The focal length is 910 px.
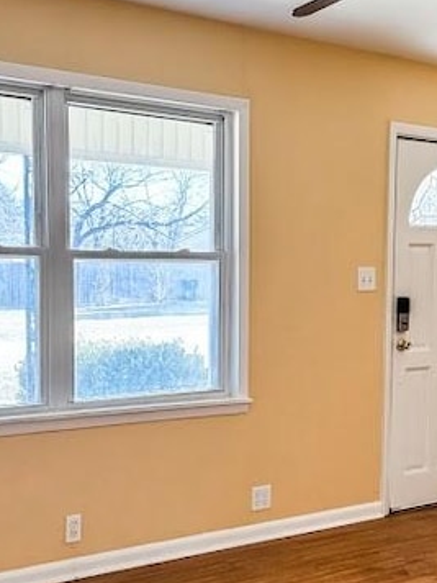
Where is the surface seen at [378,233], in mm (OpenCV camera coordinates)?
(863, -309, 4872)

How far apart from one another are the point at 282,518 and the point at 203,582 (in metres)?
0.77

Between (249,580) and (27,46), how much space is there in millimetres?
2432

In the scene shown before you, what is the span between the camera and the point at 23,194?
3.91 metres

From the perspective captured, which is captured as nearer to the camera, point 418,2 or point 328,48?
point 418,2

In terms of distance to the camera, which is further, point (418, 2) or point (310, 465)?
point (310, 465)

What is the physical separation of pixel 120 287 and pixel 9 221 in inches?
22.2

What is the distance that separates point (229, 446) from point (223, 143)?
1451 millimetres

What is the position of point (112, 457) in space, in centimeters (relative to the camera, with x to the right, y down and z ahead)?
(-47, 74, 407)

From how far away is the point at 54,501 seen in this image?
12.9 ft

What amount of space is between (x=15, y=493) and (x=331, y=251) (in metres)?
1.97

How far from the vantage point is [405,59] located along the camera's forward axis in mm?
4920

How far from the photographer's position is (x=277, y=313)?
453 cm

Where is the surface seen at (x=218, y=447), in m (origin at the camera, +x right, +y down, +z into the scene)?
(0.00, 0.75, 4.35)

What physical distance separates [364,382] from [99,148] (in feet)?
6.11

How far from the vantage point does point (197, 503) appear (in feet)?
14.1

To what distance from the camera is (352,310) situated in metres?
4.79

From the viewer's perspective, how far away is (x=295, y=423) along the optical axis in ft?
15.1

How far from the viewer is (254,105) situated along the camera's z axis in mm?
4440

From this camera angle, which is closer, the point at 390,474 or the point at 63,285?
the point at 63,285

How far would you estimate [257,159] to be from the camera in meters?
4.45
